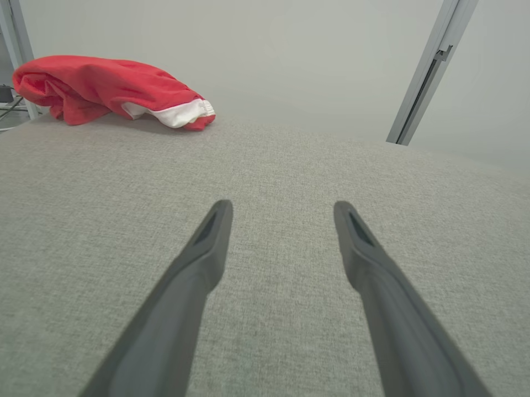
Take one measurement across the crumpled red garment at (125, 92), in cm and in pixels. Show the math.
Physical size ≈ 21.5 cm
Edges: (14, 87), (202, 96)
Apparent size = √((202 − 14)² + (96 − 87)²) = 188 px
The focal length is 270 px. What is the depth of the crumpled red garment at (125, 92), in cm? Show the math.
Distance = focal length × physical size ÷ apparent size = 270 × 21.5 ÷ 188 = 30.9 cm
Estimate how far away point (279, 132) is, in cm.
38.7
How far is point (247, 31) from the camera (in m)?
0.619
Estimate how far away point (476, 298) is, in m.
0.198
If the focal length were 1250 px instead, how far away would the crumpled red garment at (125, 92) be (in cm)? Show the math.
Distance = focal length × physical size ÷ apparent size = 1250 × 21.5 ÷ 188 = 143.0 cm
